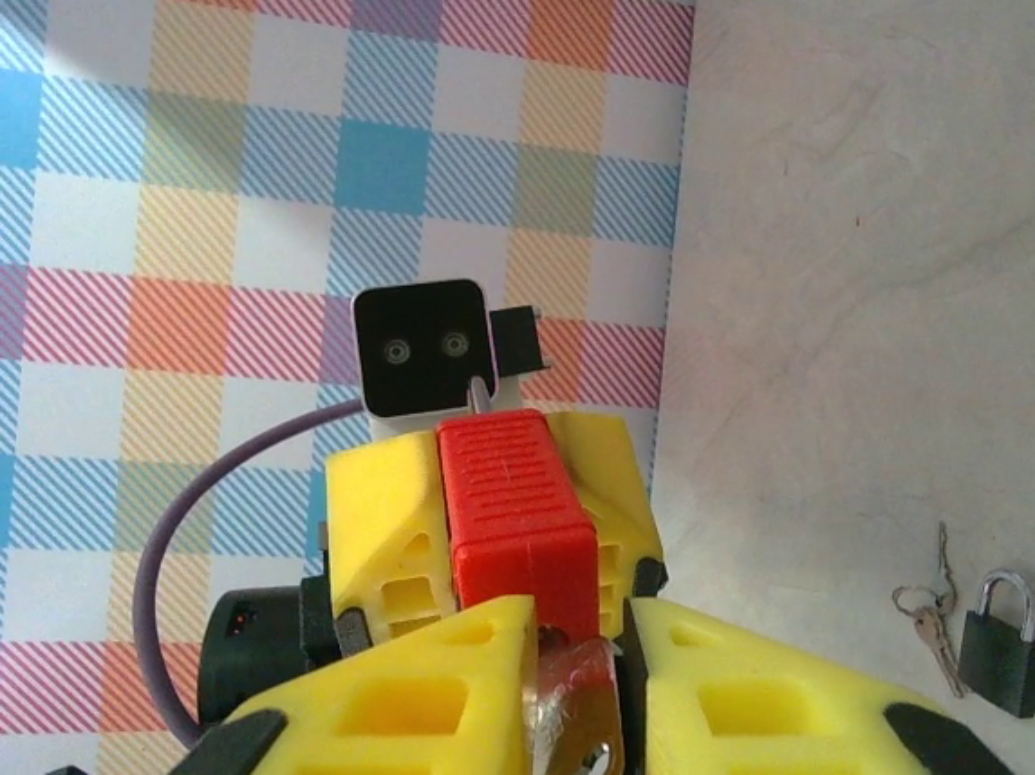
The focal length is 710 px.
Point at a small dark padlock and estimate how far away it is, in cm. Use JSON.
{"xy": [999, 638], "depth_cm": 27.3}
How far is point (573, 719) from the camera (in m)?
0.095
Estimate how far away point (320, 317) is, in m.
0.695
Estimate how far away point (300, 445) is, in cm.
69.6
